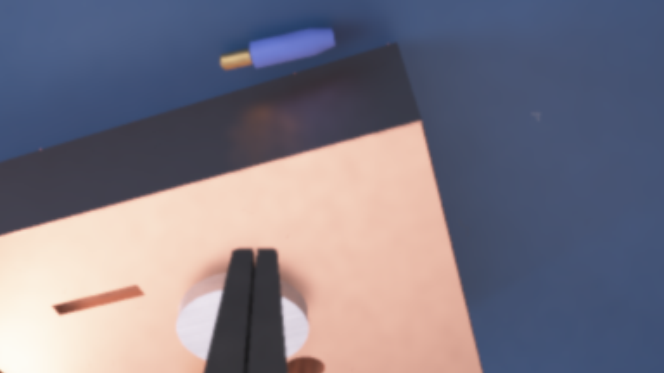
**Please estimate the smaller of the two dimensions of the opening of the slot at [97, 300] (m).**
0.006

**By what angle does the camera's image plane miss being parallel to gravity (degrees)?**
49

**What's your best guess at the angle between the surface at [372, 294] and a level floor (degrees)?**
0

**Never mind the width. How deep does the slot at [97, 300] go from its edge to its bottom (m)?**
0.003

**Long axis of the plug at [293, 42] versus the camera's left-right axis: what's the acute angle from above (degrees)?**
11

